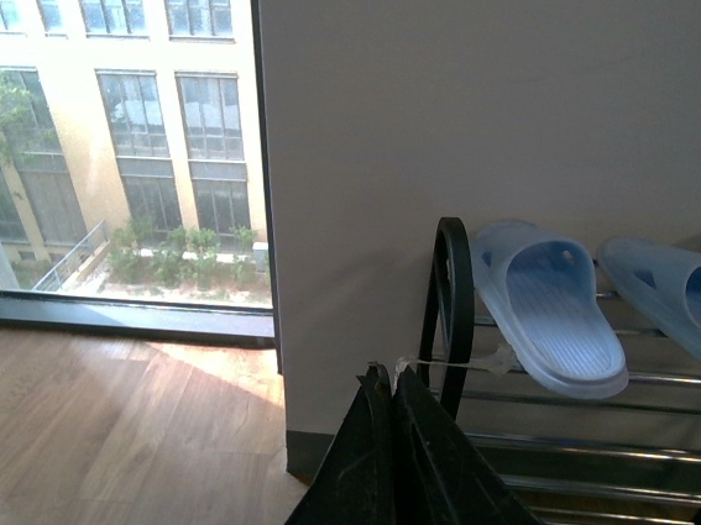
how about the slide at (547,302), is it farther than 0.82 meters from the camera
(yes/no) No
Say whether the spot at (29,187) is located less than 1.7 meters from the camera that shot this. (yes/no) Yes
Find out if the spot at (207,429) is farther than 2 meters from the camera
(yes/no) No
Let me know whether the spot at (549,216) is farther from the camera than 0.3 meters. (yes/no) Yes
Tell me how far into the scene the spot at (48,335) sits, measured from the camera. No need to be exact. 1.21 meters
Is the gap between the camera and the spot at (381,447) smaller than 0.03 meters? (yes/no) No
